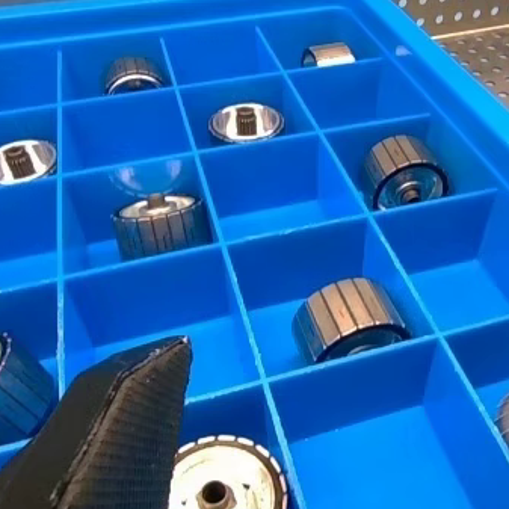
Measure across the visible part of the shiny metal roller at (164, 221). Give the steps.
Real span ≈ 3.4 cm
Opposite edges: (115, 232), (206, 212)
Apparent span = √((206 - 115)² + (232 - 212)²) = 93 px
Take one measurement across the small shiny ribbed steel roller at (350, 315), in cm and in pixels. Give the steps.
Real span ≈ 3.4 cm
Opposite edges: (293, 331), (393, 304)
Apparent span = √((393 - 293)² + (331 - 304)²) = 104 px
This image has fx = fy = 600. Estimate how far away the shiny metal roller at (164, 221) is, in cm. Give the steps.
Distance = focal length · real span / apparent span = 600 · 3.4 / 93 = 21.9 cm
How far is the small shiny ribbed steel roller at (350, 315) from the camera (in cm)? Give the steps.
Distance = focal length · real span / apparent span = 600 · 3.4 / 104 = 19.6 cm
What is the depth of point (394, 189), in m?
0.235
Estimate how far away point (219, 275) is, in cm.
20.5
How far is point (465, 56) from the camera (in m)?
0.407
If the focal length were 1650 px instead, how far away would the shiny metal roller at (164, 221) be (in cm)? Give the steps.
Distance = focal length · real span / apparent span = 1650 · 3.4 / 93 = 60.3 cm
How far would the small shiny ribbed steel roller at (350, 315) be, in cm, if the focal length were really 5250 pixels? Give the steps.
Distance = focal length · real span / apparent span = 5250 · 3.4 / 104 = 171.6 cm
